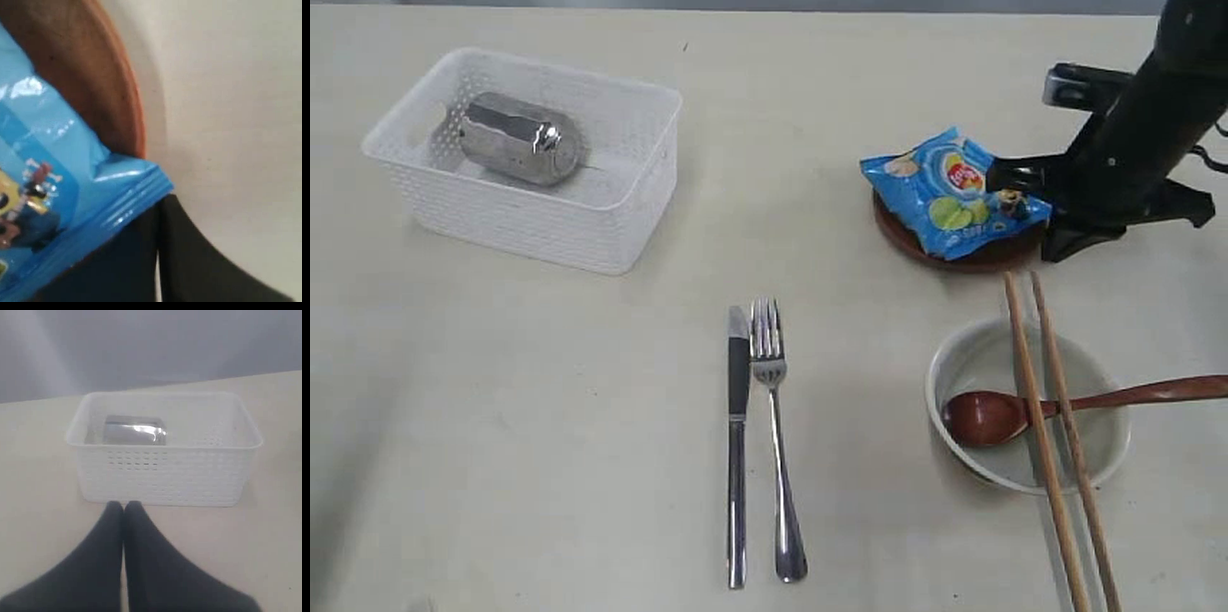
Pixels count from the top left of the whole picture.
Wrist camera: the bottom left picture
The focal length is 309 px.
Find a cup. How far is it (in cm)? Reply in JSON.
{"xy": [135, 431], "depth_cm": 44.0}
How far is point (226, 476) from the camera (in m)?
0.346
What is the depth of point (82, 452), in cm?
33.5
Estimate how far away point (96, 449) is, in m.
0.332
